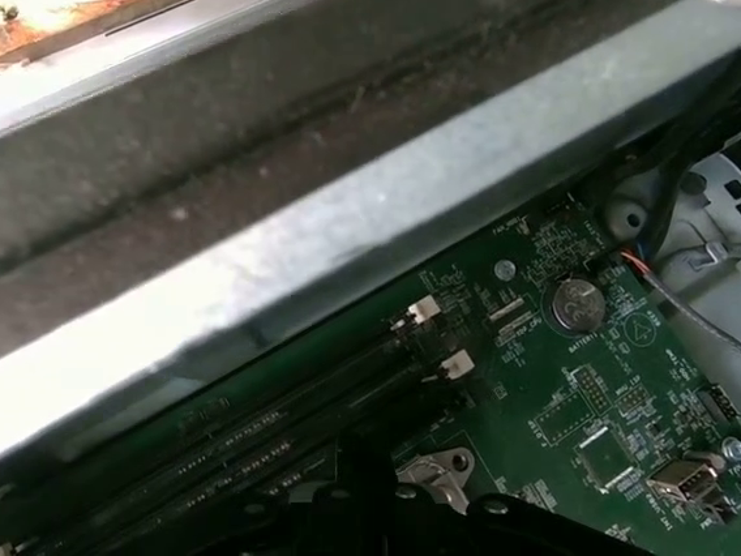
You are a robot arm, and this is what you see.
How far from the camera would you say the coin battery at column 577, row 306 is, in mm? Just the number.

185

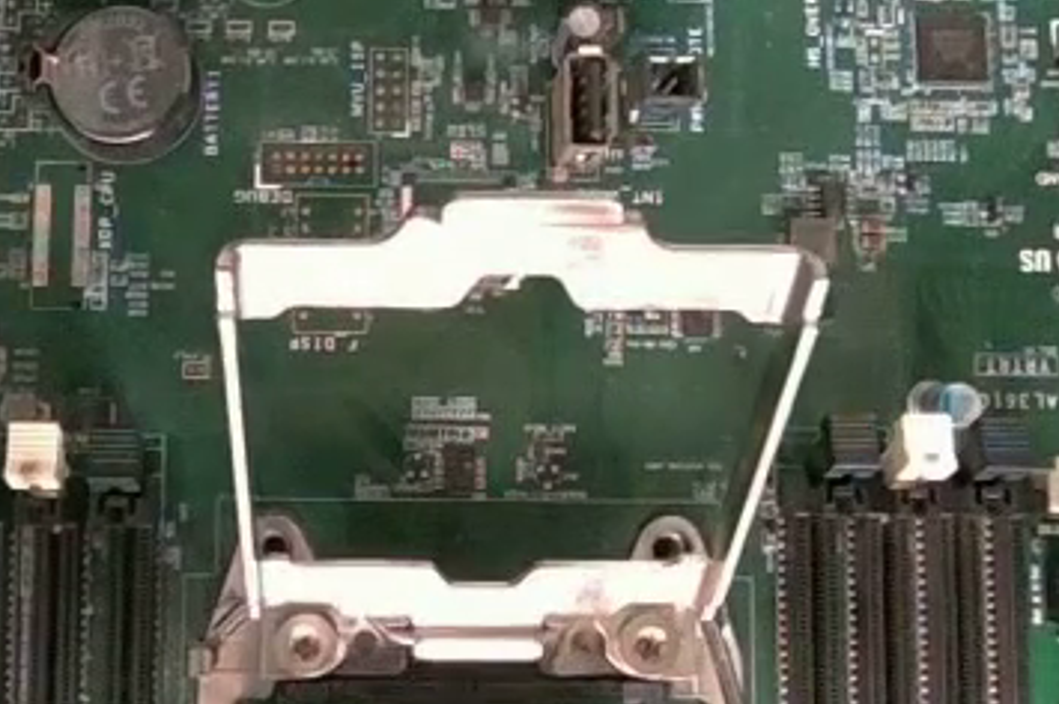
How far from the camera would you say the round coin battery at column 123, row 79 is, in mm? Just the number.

166

